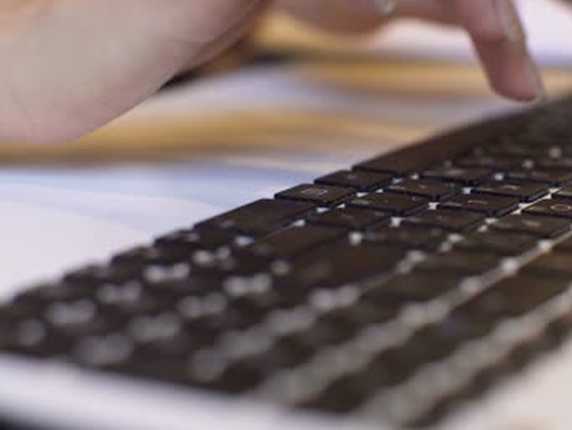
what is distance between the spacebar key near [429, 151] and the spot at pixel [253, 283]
139 millimeters

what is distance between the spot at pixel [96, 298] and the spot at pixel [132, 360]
31 millimeters

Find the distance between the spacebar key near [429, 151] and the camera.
499 millimeters

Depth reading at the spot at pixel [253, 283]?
371 millimeters

